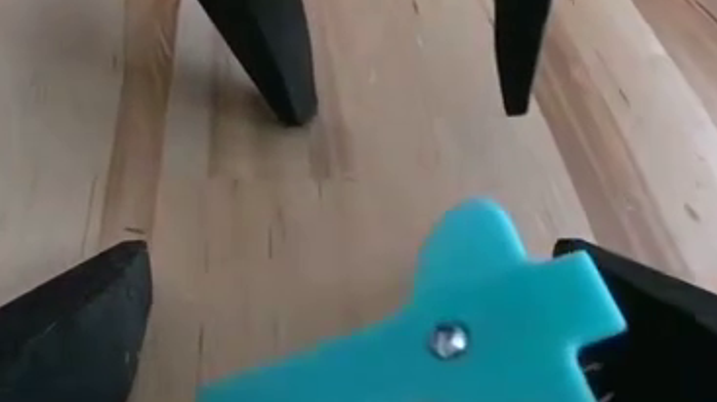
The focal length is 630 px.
gripper lateral delta to the teal staple remover at (417, 371): 0.3 centimetres right
the teal staple remover at (417, 371) distance from lens: 7.4 centimetres
